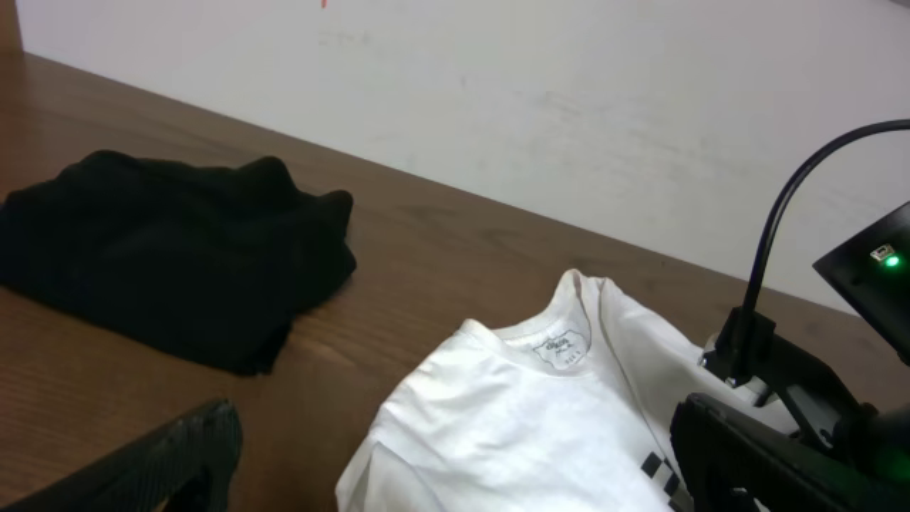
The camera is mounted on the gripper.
> Work out where to send the fingers, relative to themselves, to reach the white fabric at pixel (522, 424). (in mm)
42 mm right / 160 mm down / 153 mm forward.
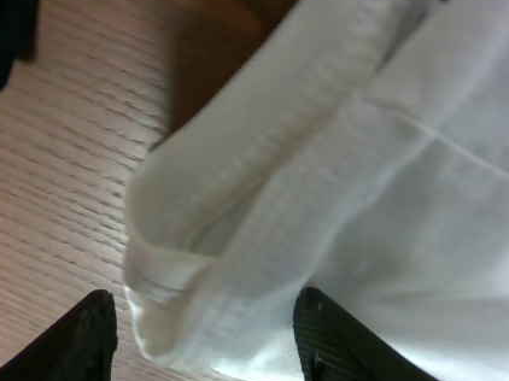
> Work out where to send the fingers, relative to themselves, to reach the white fabric at pixel (373, 175). (in mm)
40 mm right / 31 mm up / 11 mm forward.
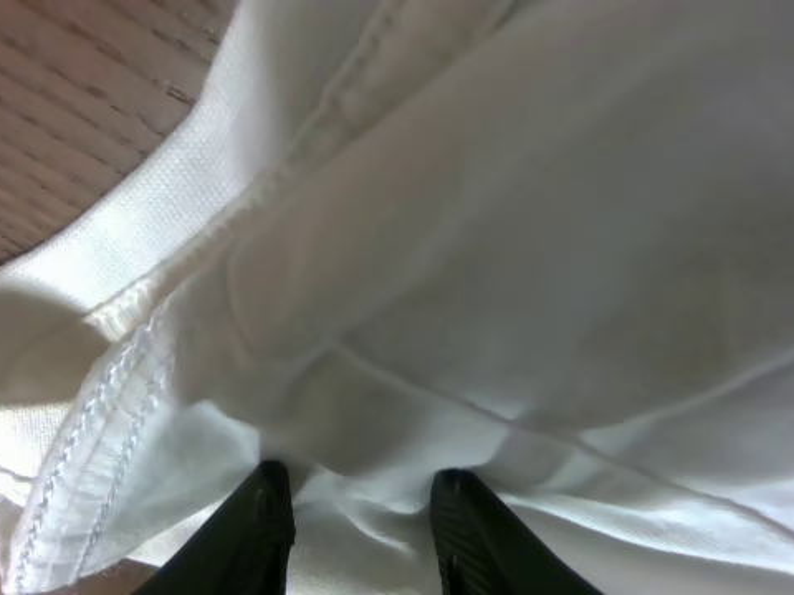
> Work out where to send the fingers, relative to themselves, to reach the white fabric at pixel (530, 280). (in mm)
23 mm right / 44 mm up / 7 mm back.
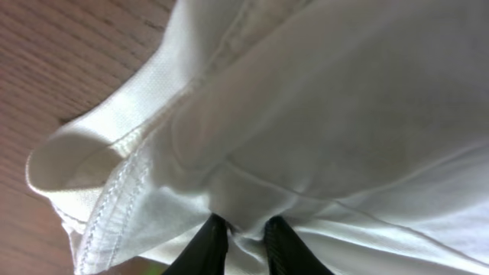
> Work out where to send the fingers, relative to themselves, to reach the white fabric at pixel (299, 113). (in mm)
14 mm right / 50 mm up / 12 mm back.
